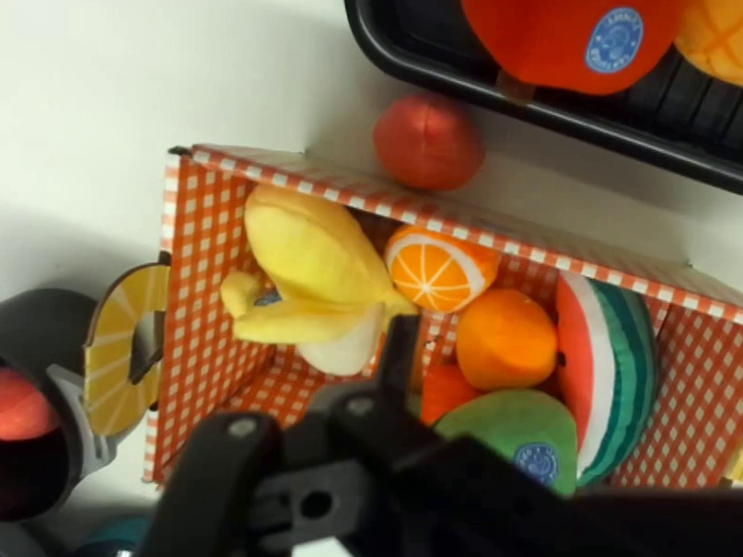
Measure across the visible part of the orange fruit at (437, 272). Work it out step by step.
Real size: about 5.3 cm
Endpoints: (385, 256), (487, 288)
Apparent size = sqrt((487 - 385)^2 + (288 - 256)^2) = 107 px
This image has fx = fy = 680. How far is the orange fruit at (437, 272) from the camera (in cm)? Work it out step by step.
Distance = focal length * real size / apparent size = 680 * 5.3 / 107 = 33.7 cm
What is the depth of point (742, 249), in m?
0.36
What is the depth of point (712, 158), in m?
0.32
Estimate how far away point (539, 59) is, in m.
0.22
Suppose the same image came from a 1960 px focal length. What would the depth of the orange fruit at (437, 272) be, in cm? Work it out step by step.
Distance = focal length * real size / apparent size = 1960 * 5.3 / 107 = 97.1 cm
